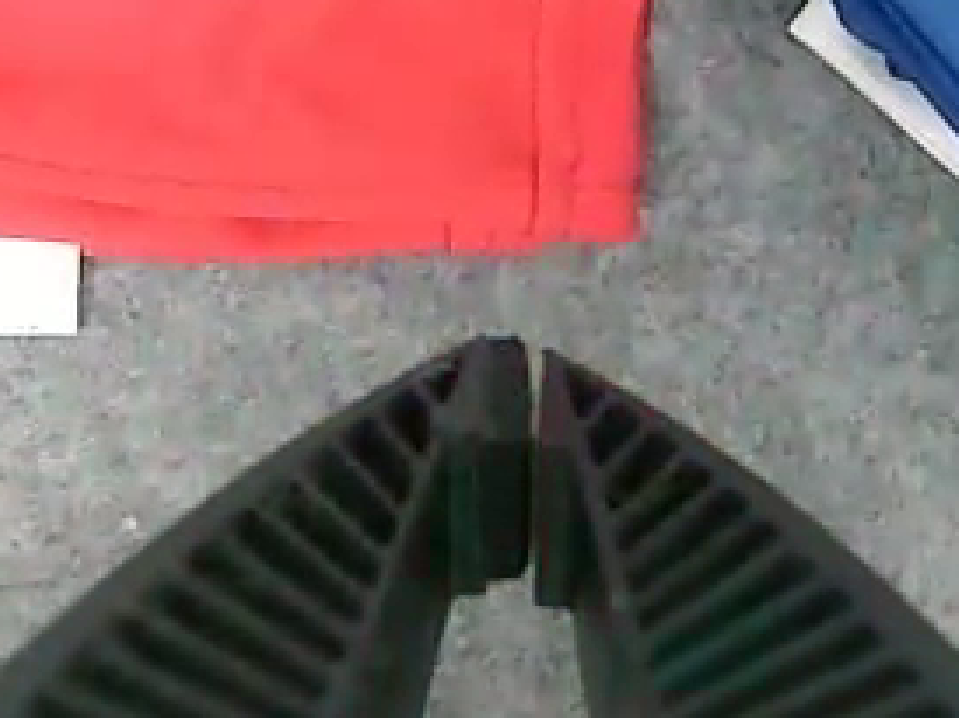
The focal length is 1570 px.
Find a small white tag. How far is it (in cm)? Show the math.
Location: (33, 278)
Edge pixels: (31, 243), (31, 334)
Apparent size = 334 - 243 = 91 px
Actual size ≈ 1.4 cm
Distance = focal length · actual size / apparent size = 1570 · 1.4 / 91 = 24.2 cm
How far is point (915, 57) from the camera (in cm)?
24.3
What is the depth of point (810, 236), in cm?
26.6
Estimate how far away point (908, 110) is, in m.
0.268
